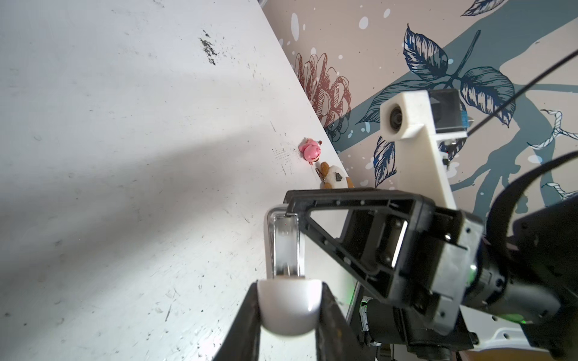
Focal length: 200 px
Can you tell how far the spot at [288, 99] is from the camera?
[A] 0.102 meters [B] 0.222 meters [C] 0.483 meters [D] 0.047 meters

[C]

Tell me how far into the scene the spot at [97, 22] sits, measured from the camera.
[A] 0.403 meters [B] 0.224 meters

[B]

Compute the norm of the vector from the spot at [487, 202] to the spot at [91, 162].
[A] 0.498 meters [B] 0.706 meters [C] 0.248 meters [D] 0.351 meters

[B]

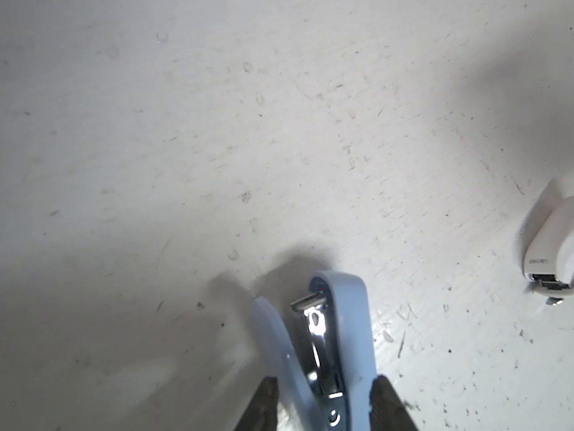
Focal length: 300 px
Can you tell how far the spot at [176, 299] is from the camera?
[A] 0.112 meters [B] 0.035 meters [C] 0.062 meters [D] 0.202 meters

[A]

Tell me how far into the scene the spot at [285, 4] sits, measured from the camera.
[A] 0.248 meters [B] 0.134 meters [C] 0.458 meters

[B]

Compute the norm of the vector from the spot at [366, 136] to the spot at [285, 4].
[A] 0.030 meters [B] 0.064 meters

[B]

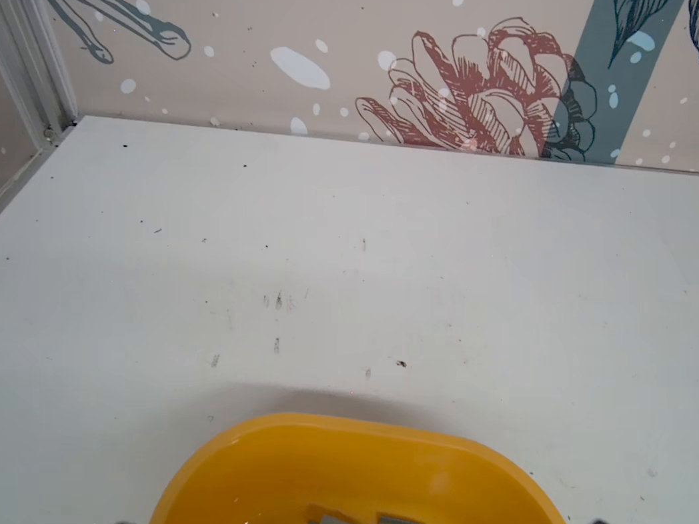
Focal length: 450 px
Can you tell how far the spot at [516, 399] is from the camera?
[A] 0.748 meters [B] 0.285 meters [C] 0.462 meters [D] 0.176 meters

[B]

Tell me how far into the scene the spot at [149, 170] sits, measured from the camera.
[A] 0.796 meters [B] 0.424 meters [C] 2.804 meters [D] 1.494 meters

[B]

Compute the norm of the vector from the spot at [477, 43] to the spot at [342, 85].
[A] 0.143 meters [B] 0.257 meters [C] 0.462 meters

[A]

